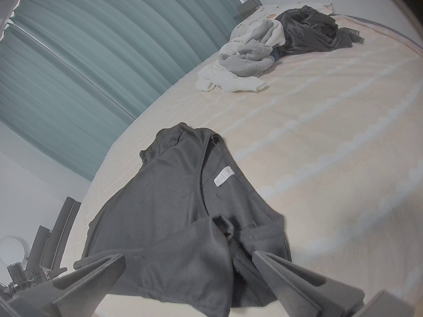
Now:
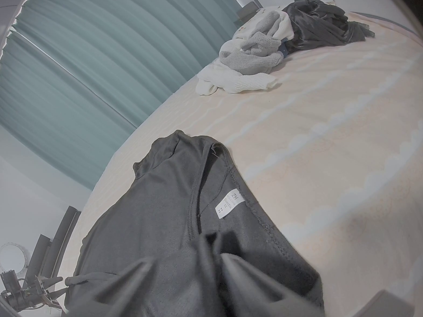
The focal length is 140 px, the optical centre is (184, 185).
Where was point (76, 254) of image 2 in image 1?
[82, 238]
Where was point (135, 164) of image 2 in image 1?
[141, 152]
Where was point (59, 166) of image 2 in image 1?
[57, 157]
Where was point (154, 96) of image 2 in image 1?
[153, 87]
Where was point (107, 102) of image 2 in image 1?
[106, 93]
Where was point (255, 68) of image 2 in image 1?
[249, 71]
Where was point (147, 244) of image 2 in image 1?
[160, 213]
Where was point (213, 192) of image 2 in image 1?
[212, 169]
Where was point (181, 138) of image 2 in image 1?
[185, 129]
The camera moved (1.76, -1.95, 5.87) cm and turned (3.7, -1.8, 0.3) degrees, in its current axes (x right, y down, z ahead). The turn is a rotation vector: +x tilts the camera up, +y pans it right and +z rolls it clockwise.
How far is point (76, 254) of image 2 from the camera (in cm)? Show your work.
Same point in image 1: (82, 238)
Lens distortion: too large to triangulate
Estimated depth ≈ 48.7 cm
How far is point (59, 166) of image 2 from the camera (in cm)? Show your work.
Same point in image 1: (57, 157)
Lens distortion: too large to triangulate
Estimated depth ≈ 186.1 cm
